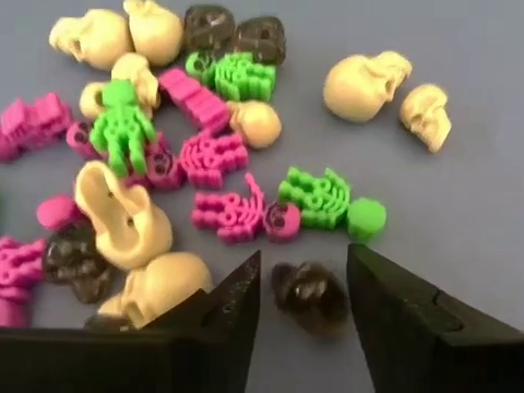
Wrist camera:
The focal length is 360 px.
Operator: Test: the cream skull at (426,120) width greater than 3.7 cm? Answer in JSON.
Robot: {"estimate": false}
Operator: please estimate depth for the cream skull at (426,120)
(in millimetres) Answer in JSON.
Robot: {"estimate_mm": 121}
